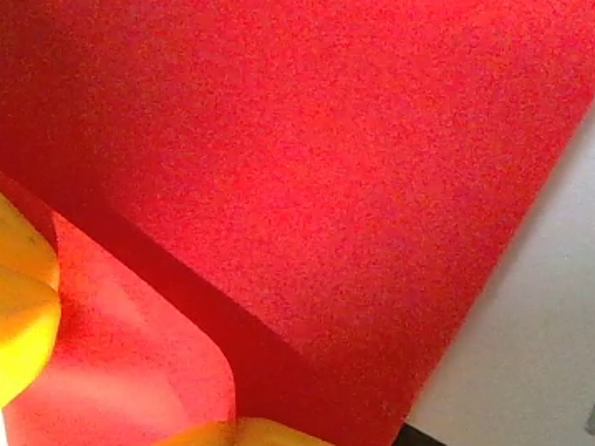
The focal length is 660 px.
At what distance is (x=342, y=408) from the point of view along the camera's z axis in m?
0.089

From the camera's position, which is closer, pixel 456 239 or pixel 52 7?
pixel 456 239

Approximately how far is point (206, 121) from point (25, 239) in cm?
3.4

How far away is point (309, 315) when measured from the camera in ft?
0.296

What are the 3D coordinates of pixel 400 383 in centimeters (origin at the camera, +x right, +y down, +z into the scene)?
(1.3, 2.1, 8.6)

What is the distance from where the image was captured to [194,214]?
96 millimetres

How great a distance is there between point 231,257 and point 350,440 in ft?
0.097

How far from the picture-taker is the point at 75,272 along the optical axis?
0.103 metres

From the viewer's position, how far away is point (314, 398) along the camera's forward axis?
0.090 metres

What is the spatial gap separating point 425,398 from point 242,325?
2.6 cm

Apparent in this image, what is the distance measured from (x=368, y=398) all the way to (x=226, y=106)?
0.045m

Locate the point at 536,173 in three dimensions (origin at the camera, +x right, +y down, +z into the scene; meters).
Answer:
(0.027, -0.006, 0.079)

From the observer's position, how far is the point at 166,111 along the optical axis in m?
0.097

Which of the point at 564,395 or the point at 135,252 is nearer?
the point at 564,395

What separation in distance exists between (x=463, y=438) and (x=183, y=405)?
40 mm

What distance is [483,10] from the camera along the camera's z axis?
80mm

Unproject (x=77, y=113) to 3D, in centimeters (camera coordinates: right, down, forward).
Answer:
(-3.6, -1.8, 10.3)

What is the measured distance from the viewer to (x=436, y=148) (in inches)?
3.27

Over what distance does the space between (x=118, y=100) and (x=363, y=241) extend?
45 millimetres

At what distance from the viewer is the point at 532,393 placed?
3.17 inches
